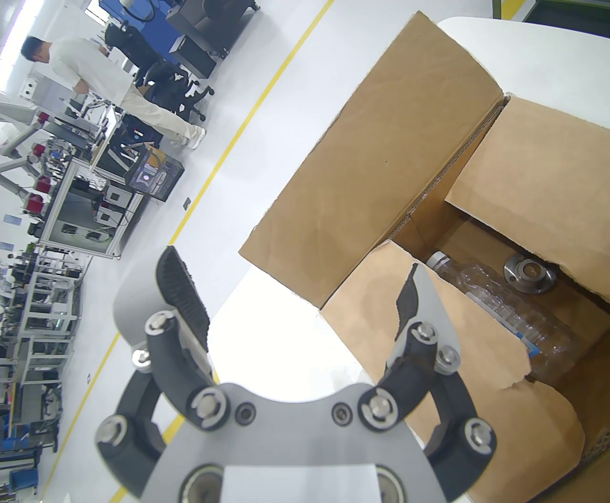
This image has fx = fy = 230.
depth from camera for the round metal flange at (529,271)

0.27 m

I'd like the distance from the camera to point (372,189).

0.24 m

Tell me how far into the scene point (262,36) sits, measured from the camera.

2.24 m

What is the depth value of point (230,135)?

2.05 m

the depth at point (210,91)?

2.51 m

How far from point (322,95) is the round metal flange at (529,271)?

1.63 m

